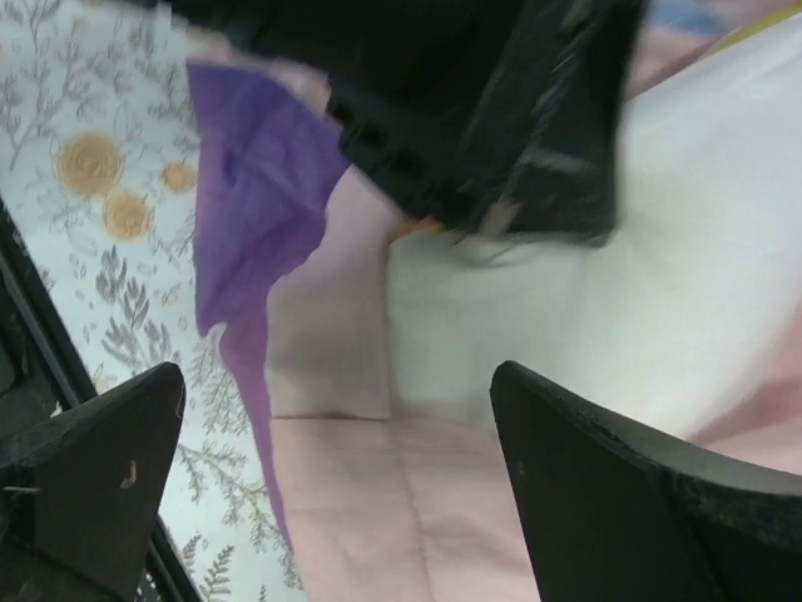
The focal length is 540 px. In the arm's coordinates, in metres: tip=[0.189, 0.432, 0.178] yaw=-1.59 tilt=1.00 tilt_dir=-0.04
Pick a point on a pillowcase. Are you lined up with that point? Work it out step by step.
Pillowcase: at (431, 503)
Spot straight below the gripper: (335, 374)
Gap right in the picture ≈ 0.031 m
Gap up in the picture ≈ -0.040 m
Picture right, in the arm's axes = (cos(yaw), sin(yaw)) = (cos(-1.59), sin(-1.59)) = (-0.019, -1.000)
Picture up, in the arm's axes = (-sin(yaw), cos(yaw)) = (1.000, -0.019)
Move = gap right * picture right + gap up * picture up = 0.031 * (-0.019, -1.000) + (-0.040) * (1.000, -0.019) = (-0.041, -0.030) m
New position = tip + move = (0.189, 0.432) + (-0.041, -0.030) = (0.148, 0.402) m
Length of the move = sqrt((-0.041)^2 + (-0.030)^2) = 0.051 m
Lined up (within 0.02 m)? 0.051 >= 0.02, so no
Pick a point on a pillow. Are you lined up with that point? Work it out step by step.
Pillow: at (706, 251)
Spot straight below the gripper: (335, 374)
Gap right in the picture ≈ 0.130 m
Gap up in the picture ≈ 0.043 m
Picture right, in the arm's axes = (cos(yaw), sin(yaw)) = (cos(-1.59), sin(-1.59)) = (-0.019, -1.000)
Picture up, in the arm's axes = (-sin(yaw), cos(yaw)) = (1.000, -0.019)
Move = gap right * picture right + gap up * picture up = 0.130 * (-0.019, -1.000) + 0.043 * (1.000, -0.019) = (0.041, -0.131) m
New position = tip + move = (0.189, 0.432) + (0.041, -0.131) = (0.230, 0.301) m
Length of the move = sqrt(0.041^2 + (-0.131)^2) = 0.137 m
Lined up (within 0.02 m)? 0.137 >= 0.02, so no
